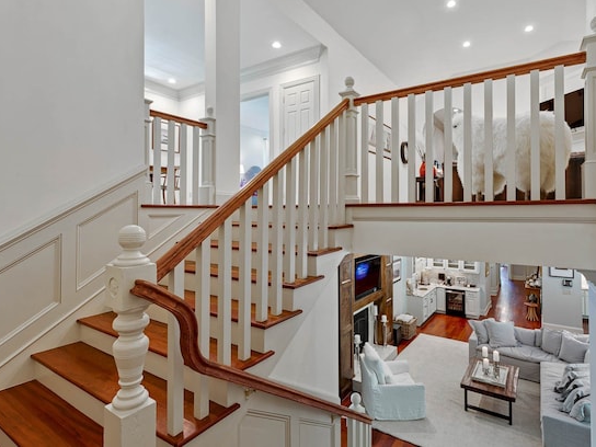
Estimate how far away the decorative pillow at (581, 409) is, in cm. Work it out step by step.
Edges: (588, 396), (587, 423)
Real size ≈ 28.3 cm
Size in the image = √((588 - 587)² + (423 - 396)²) = 27 px
Focal length ≈ 330 px
Distance from the camera = focal length · real size / size in the image = 330 · 28.3 / 27 = 345.9 cm
